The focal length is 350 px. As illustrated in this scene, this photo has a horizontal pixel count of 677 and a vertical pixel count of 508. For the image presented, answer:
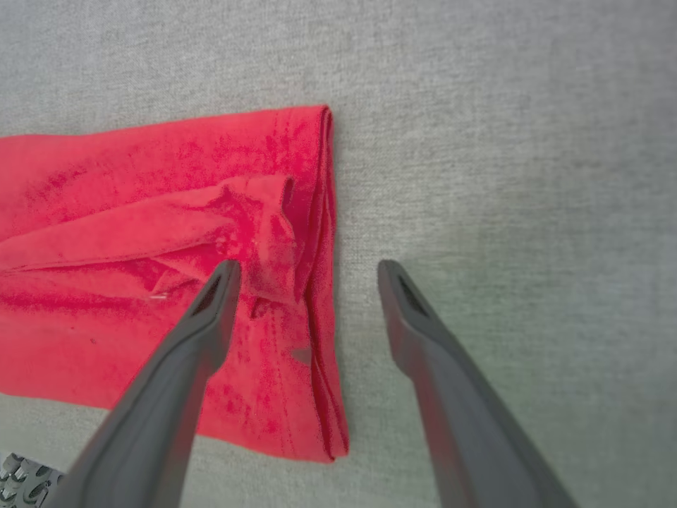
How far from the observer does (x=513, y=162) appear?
11.7 centimetres

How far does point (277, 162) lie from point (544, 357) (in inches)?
4.37

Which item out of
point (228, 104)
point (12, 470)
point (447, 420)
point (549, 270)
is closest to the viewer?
point (447, 420)

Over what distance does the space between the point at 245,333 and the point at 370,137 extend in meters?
0.089

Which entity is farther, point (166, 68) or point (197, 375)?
point (166, 68)

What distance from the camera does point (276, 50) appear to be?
0.133m

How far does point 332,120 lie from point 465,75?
4.7 centimetres

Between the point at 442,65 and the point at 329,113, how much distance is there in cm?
4.2

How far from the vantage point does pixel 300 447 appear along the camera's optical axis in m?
0.135

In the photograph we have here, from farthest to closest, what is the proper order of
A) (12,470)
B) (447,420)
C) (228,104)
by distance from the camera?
1. (12,470)
2. (228,104)
3. (447,420)

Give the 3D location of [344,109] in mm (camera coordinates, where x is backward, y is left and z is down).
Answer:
(-127, -2, -54)

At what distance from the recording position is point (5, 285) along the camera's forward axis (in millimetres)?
159

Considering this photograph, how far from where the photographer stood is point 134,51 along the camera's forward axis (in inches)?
5.88

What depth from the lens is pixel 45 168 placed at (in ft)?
0.473

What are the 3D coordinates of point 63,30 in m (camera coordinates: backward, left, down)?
(-0.163, 0.147, -0.120)

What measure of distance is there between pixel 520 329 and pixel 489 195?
1.77 inches

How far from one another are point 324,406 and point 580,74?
14.3 centimetres

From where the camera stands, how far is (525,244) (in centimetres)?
11.7

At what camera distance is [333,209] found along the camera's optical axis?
5.00 inches

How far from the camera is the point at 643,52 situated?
110 mm

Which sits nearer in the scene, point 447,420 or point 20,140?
point 447,420

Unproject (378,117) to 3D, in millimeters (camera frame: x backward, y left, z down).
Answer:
(-125, -14, -49)

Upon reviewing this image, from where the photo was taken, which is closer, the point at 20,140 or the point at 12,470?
the point at 20,140
